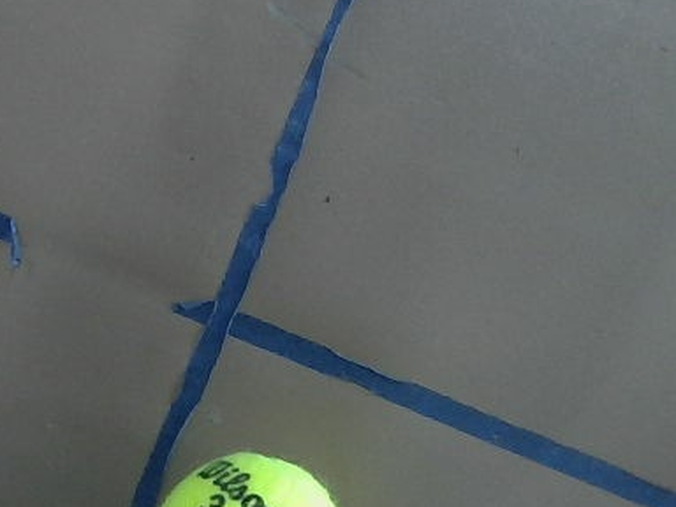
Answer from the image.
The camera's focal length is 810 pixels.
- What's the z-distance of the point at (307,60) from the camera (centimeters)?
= 31.3
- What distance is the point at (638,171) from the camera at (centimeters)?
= 31.1
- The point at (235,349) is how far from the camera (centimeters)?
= 31.5
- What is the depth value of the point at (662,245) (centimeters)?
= 31.1
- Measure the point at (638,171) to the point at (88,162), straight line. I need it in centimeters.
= 21.1
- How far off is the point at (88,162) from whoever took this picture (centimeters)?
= 31.5
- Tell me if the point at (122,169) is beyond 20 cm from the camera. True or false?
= true
